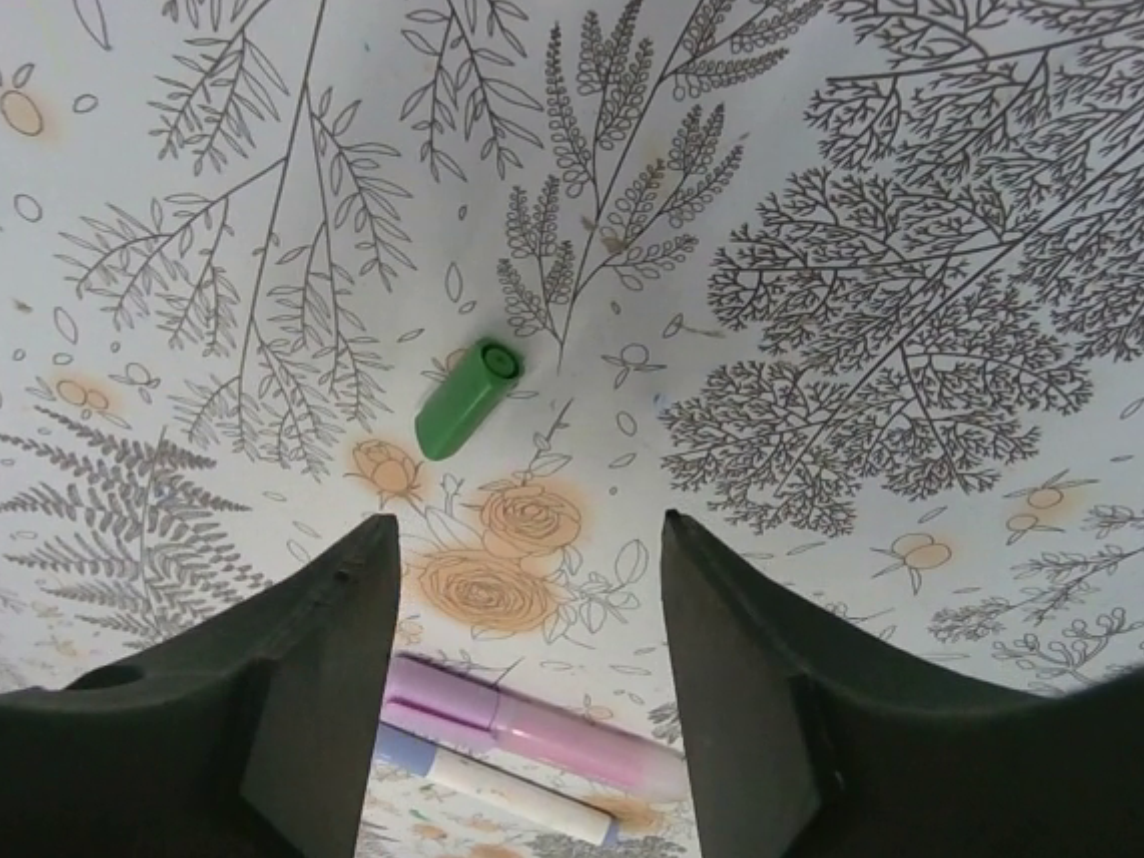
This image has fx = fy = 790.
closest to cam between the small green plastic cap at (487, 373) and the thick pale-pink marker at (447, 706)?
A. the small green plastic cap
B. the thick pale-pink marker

A.

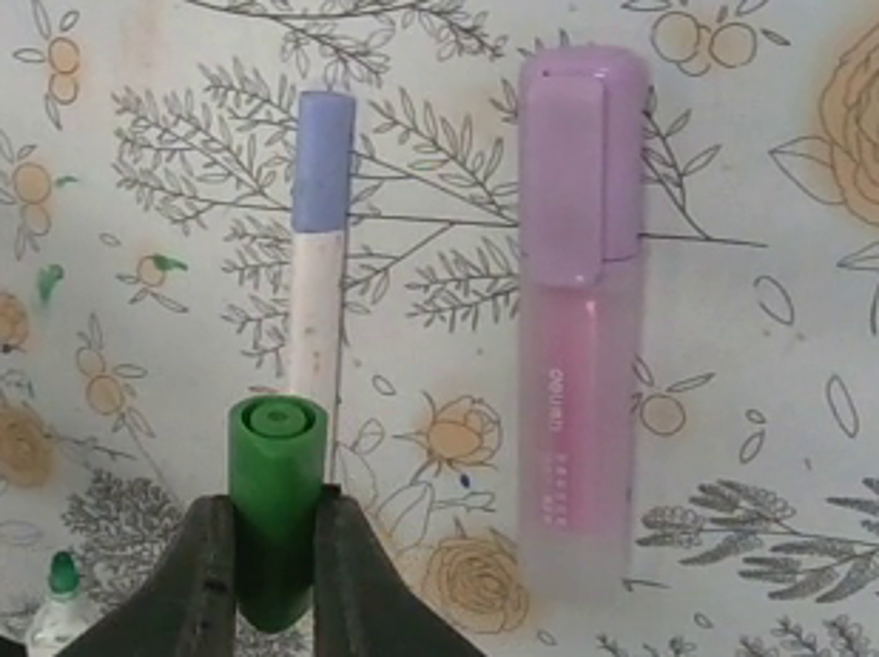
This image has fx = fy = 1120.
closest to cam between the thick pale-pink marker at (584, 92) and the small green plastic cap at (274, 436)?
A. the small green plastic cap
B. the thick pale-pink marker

A.

